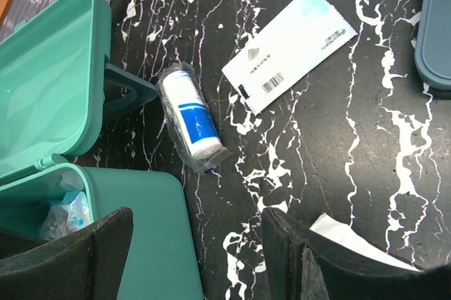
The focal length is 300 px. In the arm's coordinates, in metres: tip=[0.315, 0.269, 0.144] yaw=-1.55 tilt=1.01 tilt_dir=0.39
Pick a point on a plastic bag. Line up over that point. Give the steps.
Plastic bag: at (192, 131)
Going straight down, the gripper lands at: (270, 201)
Gap right in the image ≈ -0.061 m
Gap up in the image ≈ 0.062 m
Image right, in the arm's axes = (cos(yaw), sin(yaw)) = (cos(-1.55), sin(-1.55)) = (0.021, -1.000)
Image up, in the arm's axes = (-sin(yaw), cos(yaw)) = (1.000, 0.021)
Move = gap right × image right + gap up × image up = -0.061 × (0.021, -1.000) + 0.062 × (1.000, 0.021) = (0.061, 0.062) m
Target = tip + move = (0.315, 0.269) + (0.061, 0.062) = (0.376, 0.331) m
Length of the move = √(0.061² + 0.062²) = 0.087 m
Already lined up (within 0.02 m)? 0.087 ≥ 0.02, so no
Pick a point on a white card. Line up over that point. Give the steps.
White card: at (309, 30)
Going straight down, the gripper lands at: (270, 201)
Gap right in the image ≈ 0.036 m
Gap up in the image ≈ 0.143 m
Image right, in the arm's axes = (cos(yaw), sin(yaw)) = (cos(-1.55), sin(-1.55)) = (0.021, -1.000)
Image up, in the arm's axes = (-sin(yaw), cos(yaw)) = (1.000, 0.021)
Move = gap right × image right + gap up × image up = 0.036 × (0.021, -1.000) + 0.143 × (1.000, 0.021) = (0.144, -0.033) m
Target = tip + move = (0.315, 0.269) + (0.144, -0.033) = (0.459, 0.236) m
Length of the move = √(0.144² + (-0.033)²) = 0.148 m
Already lined up (within 0.02 m)? 0.148 ≥ 0.02, so no
